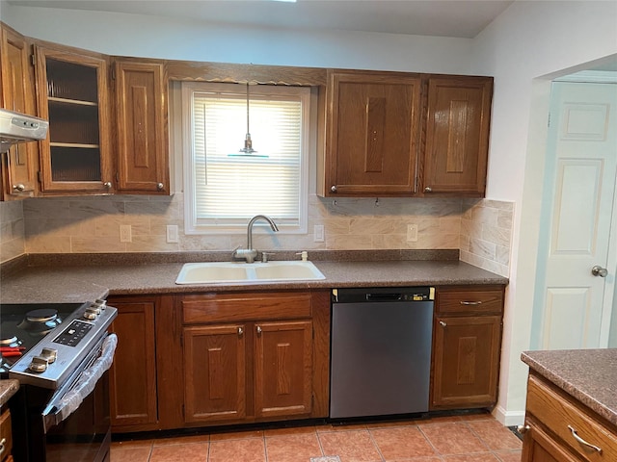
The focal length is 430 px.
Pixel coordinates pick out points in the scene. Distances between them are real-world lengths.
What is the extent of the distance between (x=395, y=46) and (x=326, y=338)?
1985 millimetres

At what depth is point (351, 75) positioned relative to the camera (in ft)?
8.63

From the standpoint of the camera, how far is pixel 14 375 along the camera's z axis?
132cm

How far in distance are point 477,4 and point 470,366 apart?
7.18 ft

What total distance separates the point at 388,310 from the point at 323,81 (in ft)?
4.72

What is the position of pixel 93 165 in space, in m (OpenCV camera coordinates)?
(-1.21, -0.37, 2.46)

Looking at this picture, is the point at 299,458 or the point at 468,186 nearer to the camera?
the point at 299,458

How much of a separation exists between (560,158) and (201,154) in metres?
2.25

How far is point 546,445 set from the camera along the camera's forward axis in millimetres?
1400

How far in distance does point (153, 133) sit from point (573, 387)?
2.33 metres

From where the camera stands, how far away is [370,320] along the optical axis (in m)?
2.52

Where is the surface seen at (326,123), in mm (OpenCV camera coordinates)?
(110, -662, 2674)

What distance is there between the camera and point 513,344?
2615 millimetres

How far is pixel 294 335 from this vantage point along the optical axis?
2.49 metres

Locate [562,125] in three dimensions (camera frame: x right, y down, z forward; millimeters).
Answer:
(1525, -634, 2605)

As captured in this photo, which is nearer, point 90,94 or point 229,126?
point 90,94

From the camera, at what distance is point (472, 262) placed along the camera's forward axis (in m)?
3.01

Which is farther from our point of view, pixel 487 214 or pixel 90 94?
pixel 487 214

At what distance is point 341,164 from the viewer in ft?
8.84

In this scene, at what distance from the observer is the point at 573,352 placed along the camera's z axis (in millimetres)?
1513

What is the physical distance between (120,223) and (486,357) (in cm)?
247
